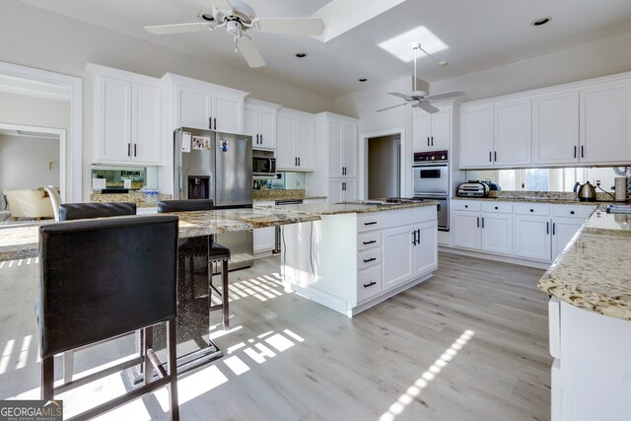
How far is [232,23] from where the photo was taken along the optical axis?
88.2 inches

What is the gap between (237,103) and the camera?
14.1ft

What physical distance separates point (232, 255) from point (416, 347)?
102 inches

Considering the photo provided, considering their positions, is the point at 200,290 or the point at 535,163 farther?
the point at 535,163

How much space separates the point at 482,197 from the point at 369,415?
4.09m

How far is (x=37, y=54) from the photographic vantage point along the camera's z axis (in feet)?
10.7

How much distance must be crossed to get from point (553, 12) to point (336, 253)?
356 cm

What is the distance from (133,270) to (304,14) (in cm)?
343

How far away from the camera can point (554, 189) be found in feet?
14.1

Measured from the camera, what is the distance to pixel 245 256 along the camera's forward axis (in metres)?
4.07

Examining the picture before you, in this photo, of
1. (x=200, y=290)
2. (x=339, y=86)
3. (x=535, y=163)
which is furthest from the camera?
(x=339, y=86)

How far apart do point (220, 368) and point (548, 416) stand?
5.69 ft

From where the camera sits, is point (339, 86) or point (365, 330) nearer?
point (365, 330)

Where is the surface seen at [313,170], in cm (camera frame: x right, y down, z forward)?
(-5, -78, 574)

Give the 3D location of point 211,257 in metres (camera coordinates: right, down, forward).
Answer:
(-0.74, 0.34, 2.12)

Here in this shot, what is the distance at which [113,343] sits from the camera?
2.12 metres

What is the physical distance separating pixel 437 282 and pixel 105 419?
10.2 feet

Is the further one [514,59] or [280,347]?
[514,59]

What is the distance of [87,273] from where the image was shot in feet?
3.56

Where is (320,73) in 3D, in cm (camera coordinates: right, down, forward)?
(9, -234, 510)

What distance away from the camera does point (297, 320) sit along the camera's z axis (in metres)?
2.45

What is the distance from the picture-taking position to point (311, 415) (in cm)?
146

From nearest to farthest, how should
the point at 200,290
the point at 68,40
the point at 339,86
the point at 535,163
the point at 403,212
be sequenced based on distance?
the point at 200,290 → the point at 403,212 → the point at 68,40 → the point at 535,163 → the point at 339,86
